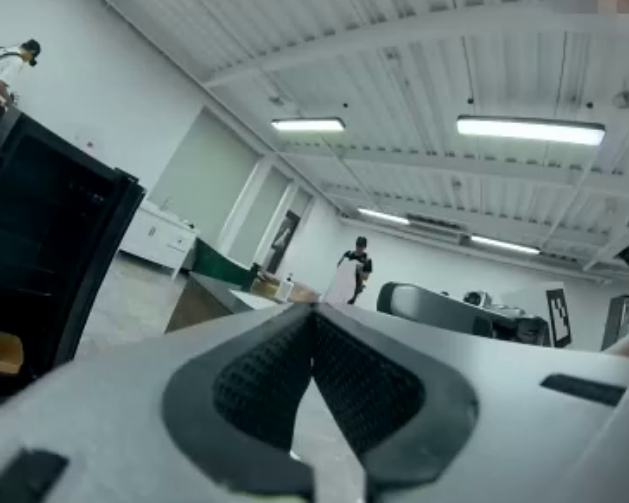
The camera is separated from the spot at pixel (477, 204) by 3.73 m.
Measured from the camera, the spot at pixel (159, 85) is 2.71 m away.
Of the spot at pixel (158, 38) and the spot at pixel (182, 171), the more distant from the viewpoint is the spot at pixel (182, 171).
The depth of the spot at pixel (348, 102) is 2.60 m.
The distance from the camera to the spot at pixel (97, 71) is 2.06 m.
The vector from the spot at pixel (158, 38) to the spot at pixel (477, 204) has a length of 5.25 m.
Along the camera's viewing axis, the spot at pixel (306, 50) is 1.85 m out.
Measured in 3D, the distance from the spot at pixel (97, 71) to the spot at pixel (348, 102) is 3.12 m.
